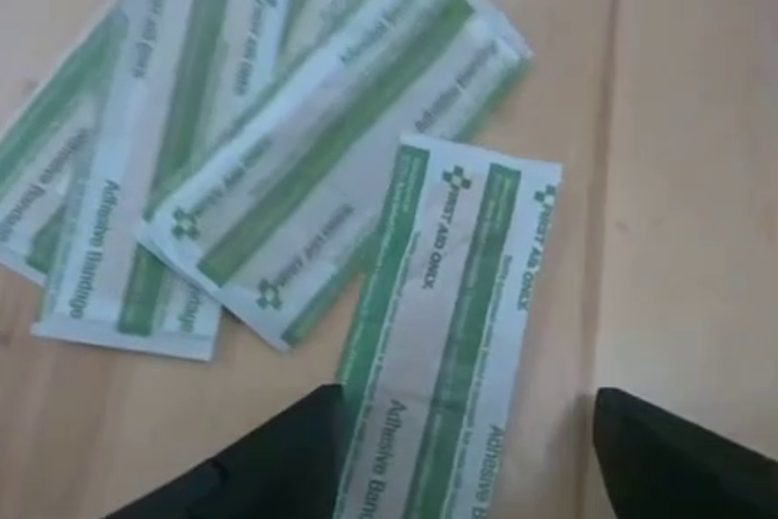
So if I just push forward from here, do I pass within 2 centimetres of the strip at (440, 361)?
Yes.
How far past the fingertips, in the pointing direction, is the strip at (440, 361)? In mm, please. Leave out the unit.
7
